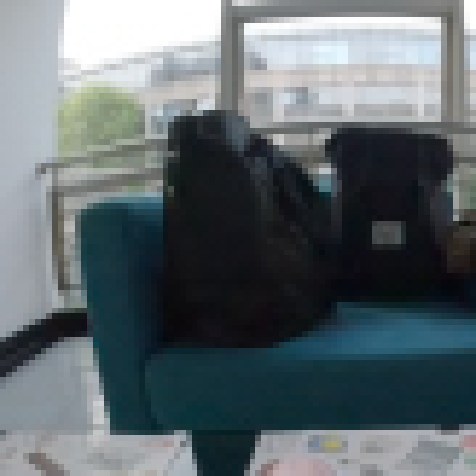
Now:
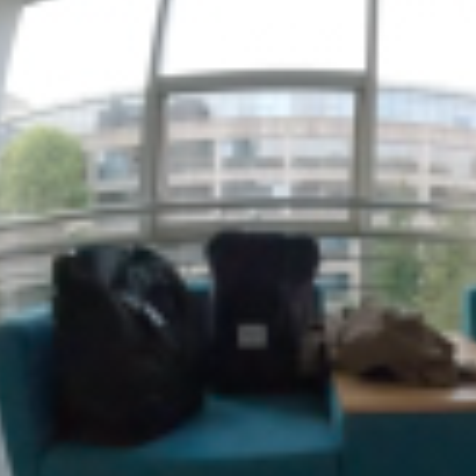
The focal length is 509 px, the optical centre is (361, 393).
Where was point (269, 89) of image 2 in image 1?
[352, 16]
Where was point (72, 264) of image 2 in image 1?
[198, 124]
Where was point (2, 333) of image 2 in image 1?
[98, 215]
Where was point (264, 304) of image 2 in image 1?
[400, 199]
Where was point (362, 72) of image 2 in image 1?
[449, 0]
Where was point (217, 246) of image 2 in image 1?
[339, 143]
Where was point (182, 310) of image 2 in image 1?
[310, 202]
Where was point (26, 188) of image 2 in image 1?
[92, 123]
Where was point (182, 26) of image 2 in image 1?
out of view
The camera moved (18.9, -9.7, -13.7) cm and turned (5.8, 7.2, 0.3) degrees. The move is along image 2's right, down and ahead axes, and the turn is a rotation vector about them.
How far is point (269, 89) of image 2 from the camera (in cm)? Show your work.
Match in image 1: (352, 16)
Lens distortion: too large to triangulate
Depth ≈ 270.7 cm
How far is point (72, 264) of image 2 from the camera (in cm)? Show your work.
Match in image 1: (198, 124)
Lens distortion: too large to triangulate
Depth ≈ 78.2 cm
